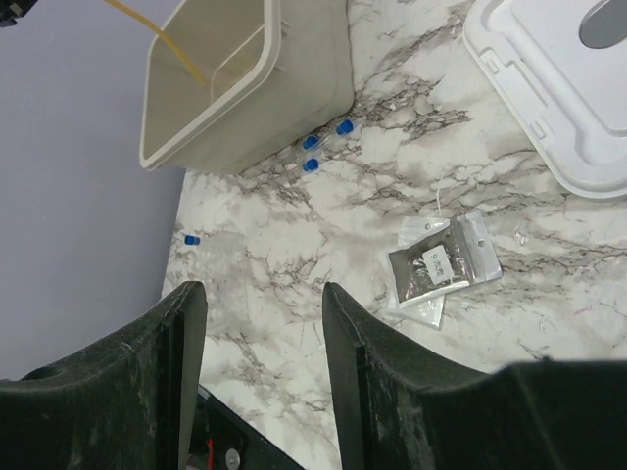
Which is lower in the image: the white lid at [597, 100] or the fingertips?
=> the fingertips
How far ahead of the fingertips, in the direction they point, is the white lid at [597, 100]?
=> 17.4 centimetres
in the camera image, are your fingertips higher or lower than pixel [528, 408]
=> higher
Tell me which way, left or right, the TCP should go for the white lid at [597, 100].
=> right
